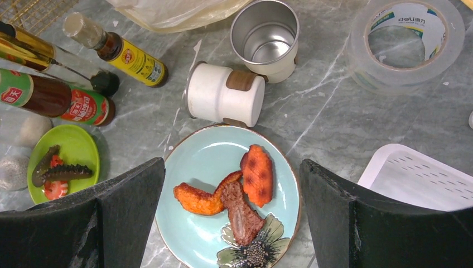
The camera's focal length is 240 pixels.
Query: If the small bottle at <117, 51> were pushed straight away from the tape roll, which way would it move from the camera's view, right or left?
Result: left
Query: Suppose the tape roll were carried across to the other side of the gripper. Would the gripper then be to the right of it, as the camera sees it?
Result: yes
